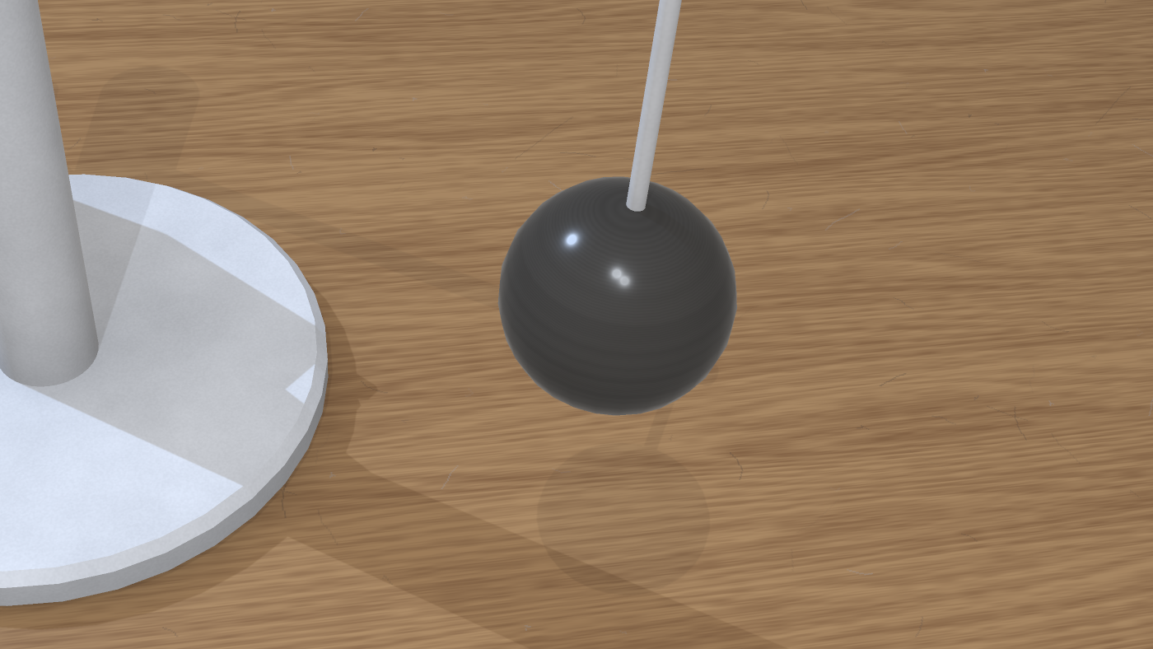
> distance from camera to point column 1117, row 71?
61.7 cm
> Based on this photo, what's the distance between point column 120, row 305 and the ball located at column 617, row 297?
24.4 cm
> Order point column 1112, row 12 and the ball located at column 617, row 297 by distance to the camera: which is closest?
The ball located at column 617, row 297
